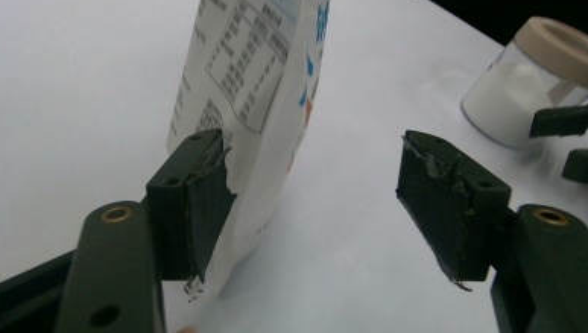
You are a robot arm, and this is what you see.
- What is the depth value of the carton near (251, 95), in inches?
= 4.5
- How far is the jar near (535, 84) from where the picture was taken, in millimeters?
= 273
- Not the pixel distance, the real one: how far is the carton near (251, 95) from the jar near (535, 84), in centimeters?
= 27.1
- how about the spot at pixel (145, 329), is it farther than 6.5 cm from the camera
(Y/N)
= N
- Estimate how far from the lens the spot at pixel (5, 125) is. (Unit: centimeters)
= 17.4
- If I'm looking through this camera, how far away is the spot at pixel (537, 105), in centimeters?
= 28.0
